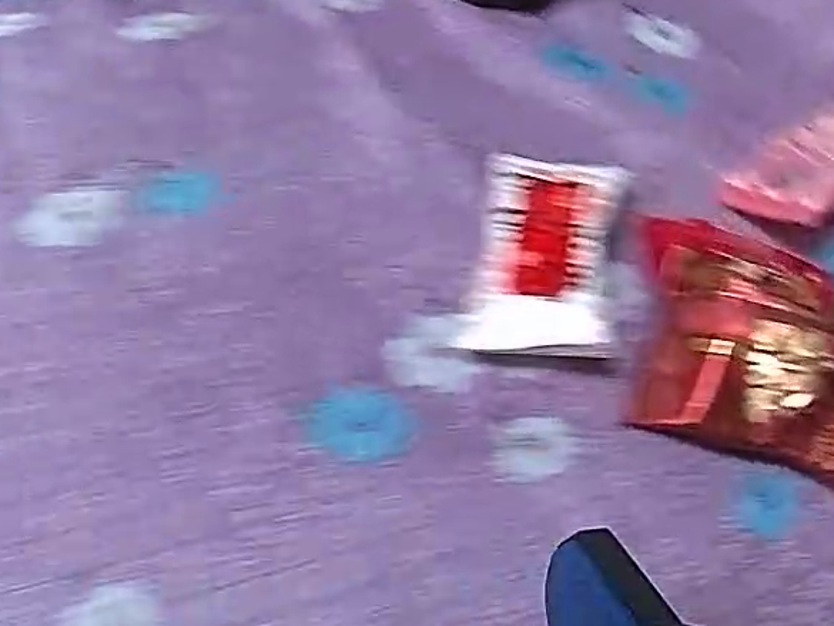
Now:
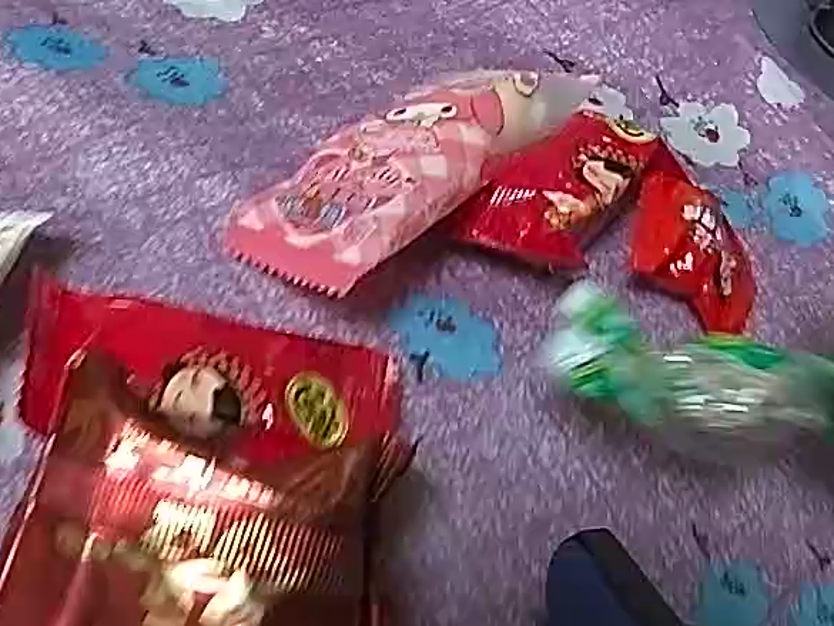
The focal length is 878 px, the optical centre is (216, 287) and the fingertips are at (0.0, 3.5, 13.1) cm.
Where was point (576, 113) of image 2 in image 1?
out of view
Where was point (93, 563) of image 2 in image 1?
[728, 356]
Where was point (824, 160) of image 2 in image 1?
out of view
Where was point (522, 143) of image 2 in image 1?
out of view
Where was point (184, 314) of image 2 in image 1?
[730, 230]
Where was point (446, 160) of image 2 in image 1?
out of view
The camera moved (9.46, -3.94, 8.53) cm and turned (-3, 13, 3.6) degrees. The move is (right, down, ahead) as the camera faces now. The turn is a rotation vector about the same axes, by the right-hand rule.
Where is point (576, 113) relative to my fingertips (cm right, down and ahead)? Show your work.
Match in image 1: out of view, so can't triangulate
Estimated depth ≈ 19.0 cm
Right of the camera ≈ 8.4 cm
Down from the camera ≈ -4.1 cm
Offset = (right, down, depth) − fingertips = (8.4, -4.1, 19.0) − (0.0, 3.5, 13.1) = (8.4, -7.6, 5.9) cm
Between the fingers? no
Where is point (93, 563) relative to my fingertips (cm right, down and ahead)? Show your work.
Match in image 1: (728, 356)
Lens distortion: too large to triangulate
Estimated depth ≈ 12.0 cm
Right of the camera ≈ -1.8 cm
Down from the camera ≈ 3.9 cm
Offset = (right, down, depth) − fingertips = (-1.8, 3.9, 12.0) − (0.0, 3.5, 13.1) = (-1.8, 0.4, -1.1) cm
Between the fingers? yes
